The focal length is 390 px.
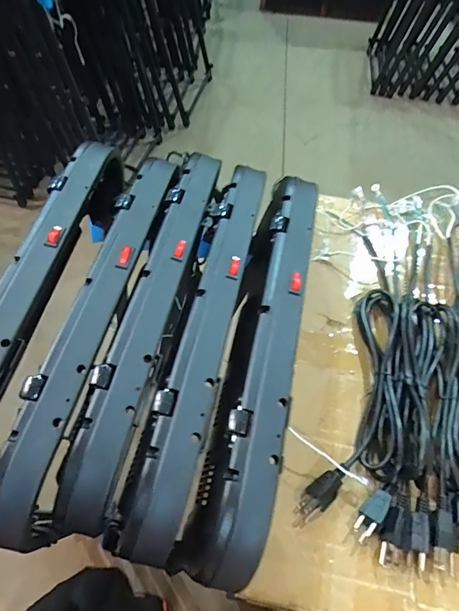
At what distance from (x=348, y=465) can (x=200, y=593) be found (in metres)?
0.917

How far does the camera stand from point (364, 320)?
531 mm

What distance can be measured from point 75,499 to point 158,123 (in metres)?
1.959

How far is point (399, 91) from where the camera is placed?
2.218 metres

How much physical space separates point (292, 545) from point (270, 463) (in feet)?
0.434

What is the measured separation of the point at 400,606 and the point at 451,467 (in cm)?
15.0

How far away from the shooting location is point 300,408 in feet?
1.536

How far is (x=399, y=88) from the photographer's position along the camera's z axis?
220.7cm

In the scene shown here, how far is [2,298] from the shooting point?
1.305ft

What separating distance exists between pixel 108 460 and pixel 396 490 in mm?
297

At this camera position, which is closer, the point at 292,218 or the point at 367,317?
the point at 292,218

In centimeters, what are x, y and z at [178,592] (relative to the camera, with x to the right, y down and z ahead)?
(-14.1, 79.6, 108.9)

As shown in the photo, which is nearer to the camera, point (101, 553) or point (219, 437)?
point (219, 437)

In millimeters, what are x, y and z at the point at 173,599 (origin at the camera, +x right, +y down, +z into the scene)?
(-155, 810, 1084)

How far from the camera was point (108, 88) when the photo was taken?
2000 mm

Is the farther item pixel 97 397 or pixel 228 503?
pixel 97 397

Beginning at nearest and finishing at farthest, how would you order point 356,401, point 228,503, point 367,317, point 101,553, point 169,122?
point 228,503
point 356,401
point 367,317
point 101,553
point 169,122

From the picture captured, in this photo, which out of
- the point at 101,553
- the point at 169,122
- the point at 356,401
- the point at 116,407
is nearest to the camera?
the point at 116,407

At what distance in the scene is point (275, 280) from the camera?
16.56 inches

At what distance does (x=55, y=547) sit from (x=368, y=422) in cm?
114.8

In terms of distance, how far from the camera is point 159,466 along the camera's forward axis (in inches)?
12.89

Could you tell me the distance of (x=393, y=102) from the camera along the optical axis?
222.6cm

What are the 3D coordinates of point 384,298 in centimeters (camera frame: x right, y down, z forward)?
(21.2, -0.9, 53.6)
